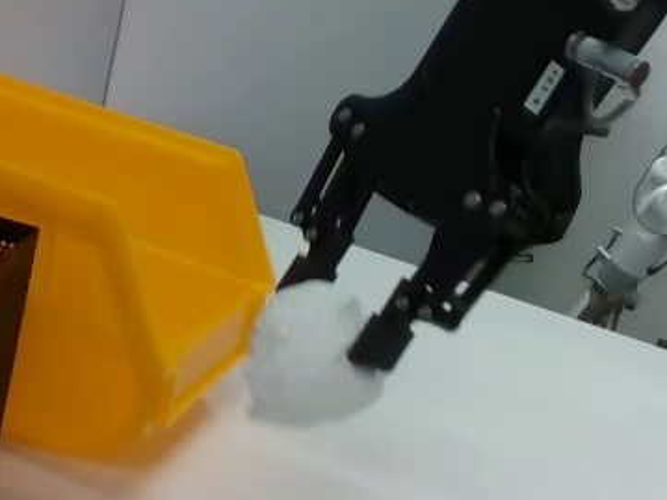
- pixel (266, 233) distance to camera: 84.7 cm
- pixel (378, 463) camera distance: 54.6 cm
- Euclidean pixel (117, 342)–pixel (13, 21): 40.6 cm
- camera depth of pixel (117, 342): 44.8 cm
- pixel (186, 209) range from camera: 56.4 cm
- lens-to-pixel (194, 99) distance: 99.9 cm
- closer to viewer pixel (54, 341) vs pixel (13, 21): pixel (54, 341)
